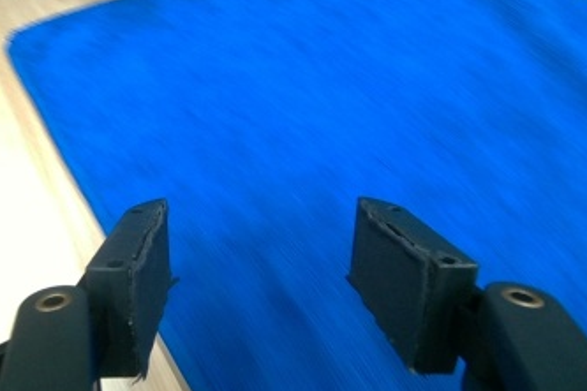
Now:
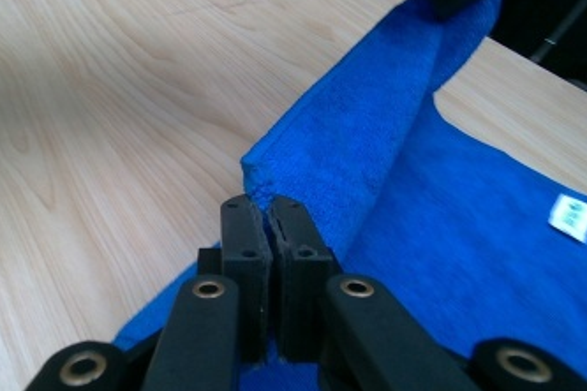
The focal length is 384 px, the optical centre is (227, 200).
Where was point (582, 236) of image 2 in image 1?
out of view
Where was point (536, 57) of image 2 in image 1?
out of view
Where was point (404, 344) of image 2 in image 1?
on the gripper
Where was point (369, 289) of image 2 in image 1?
on the gripper
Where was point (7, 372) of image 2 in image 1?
[58, 232]
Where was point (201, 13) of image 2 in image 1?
out of view
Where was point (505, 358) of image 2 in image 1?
on the gripper
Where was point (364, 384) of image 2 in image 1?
on the gripper
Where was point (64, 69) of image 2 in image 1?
out of view
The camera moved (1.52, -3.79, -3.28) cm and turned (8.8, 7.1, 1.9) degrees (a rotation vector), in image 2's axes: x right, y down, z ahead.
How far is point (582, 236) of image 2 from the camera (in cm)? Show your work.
In image 1: out of view, so can't triangulate
Estimated depth ≈ 24.0 cm
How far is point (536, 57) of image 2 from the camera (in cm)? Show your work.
In image 1: out of view, so can't triangulate
Estimated depth ≈ 171.3 cm
